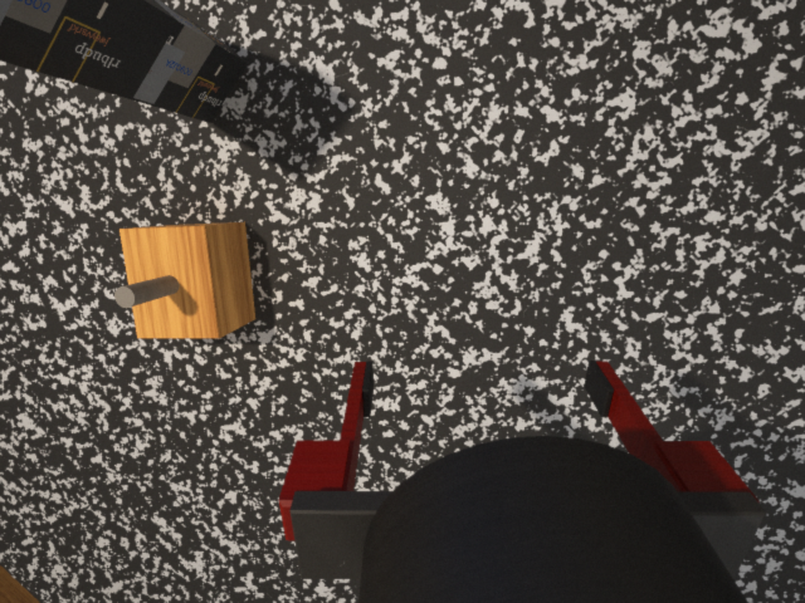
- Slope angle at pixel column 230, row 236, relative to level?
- Approx. 90 degrees.
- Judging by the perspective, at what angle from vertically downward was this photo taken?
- Approx. 15 degrees.
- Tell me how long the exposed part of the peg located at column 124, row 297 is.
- Approx. 3.4 cm.
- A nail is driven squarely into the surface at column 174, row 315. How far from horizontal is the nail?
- Approx. 90 degrees.
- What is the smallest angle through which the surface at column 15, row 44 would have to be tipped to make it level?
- Approx. 90 degrees.
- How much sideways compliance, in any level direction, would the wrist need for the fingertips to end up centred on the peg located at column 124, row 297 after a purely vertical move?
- Approx. 16.4 cm.
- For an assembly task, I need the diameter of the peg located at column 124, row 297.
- Approx. 1.0 cm.
